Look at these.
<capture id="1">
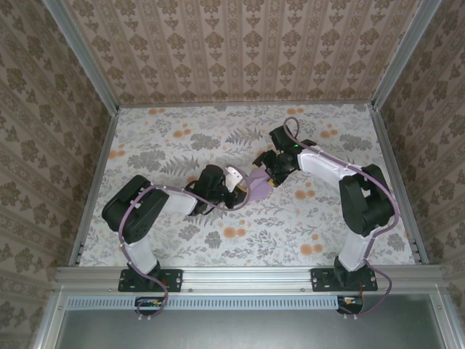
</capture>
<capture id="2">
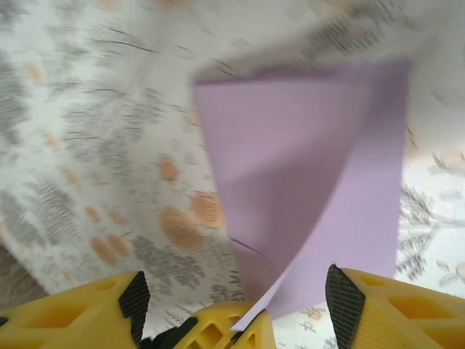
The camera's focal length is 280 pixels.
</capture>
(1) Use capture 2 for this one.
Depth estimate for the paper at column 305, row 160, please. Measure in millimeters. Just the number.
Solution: 135
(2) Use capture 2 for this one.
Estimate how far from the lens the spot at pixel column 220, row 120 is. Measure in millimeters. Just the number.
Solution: 148
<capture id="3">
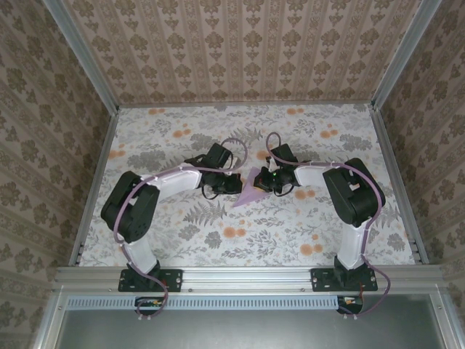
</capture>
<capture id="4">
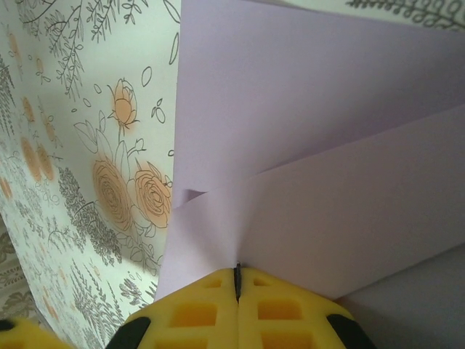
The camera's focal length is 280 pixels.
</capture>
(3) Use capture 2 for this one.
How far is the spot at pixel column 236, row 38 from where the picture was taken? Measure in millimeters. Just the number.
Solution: 123
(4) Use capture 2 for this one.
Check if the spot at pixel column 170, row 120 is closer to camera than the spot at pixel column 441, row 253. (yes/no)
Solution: No.
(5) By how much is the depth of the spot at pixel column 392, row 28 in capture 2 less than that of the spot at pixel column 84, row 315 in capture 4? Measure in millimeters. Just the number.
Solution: 189
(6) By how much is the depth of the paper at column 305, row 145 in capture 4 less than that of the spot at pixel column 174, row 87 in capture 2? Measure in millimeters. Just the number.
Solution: 88
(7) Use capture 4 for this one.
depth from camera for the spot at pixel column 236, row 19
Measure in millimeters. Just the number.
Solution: 67
